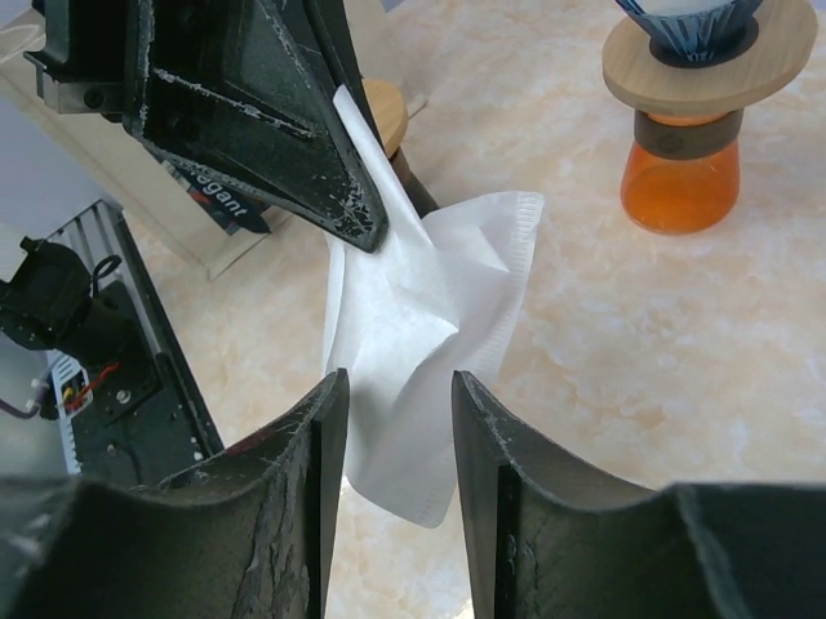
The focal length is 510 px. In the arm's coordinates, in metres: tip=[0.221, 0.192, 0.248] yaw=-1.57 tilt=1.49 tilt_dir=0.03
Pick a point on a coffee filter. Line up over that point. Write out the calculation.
Coffee filter: pixel (439, 297)
Where the gripper would land: (405, 389)
Gap right in the picture: about 0.016 m
Gap up in the picture: about 0.020 m
Picture right, in the arm's axes = (cos(yaw), sin(yaw)) = (cos(-1.57), sin(-1.57)) = (0.001, -1.000)
Picture up, in the arm's axes = (-sin(yaw), cos(yaw)) = (1.000, 0.001)
Move = gap right * picture right + gap up * picture up = 0.016 * (0.001, -1.000) + 0.020 * (1.000, 0.001) = (0.020, -0.016) m
Goal = tip + move = (0.221, 0.192) + (0.020, -0.016) = (0.241, 0.176) m
Length of the move = sqrt(0.020^2 + (-0.016)^2) = 0.026 m
Lined up before moving (within 0.02 m)? 0.026 >= 0.02, so no
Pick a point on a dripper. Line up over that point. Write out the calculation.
Dripper: pixel (704, 80)
Where the gripper would land: (405, 389)
Gap right in the picture: about 0.161 m
Gap up in the picture: about 0.219 m
Picture right, in the arm's axes = (cos(yaw), sin(yaw)) = (cos(-1.57), sin(-1.57)) = (0.001, -1.000)
Picture up, in the arm's axes = (-sin(yaw), cos(yaw)) = (1.000, 0.001)
Move = gap right * picture right + gap up * picture up = 0.161 * (0.001, -1.000) + 0.219 * (1.000, 0.001) = (0.219, -0.161) m
Goal = tip + move = (0.221, 0.192) + (0.219, -0.161) = (0.440, 0.031) m
Length of the move = sqrt(0.219^2 + (-0.161)^2) = 0.272 m
Lined up before moving (within 0.02 m)? 0.272 >= 0.02, so no
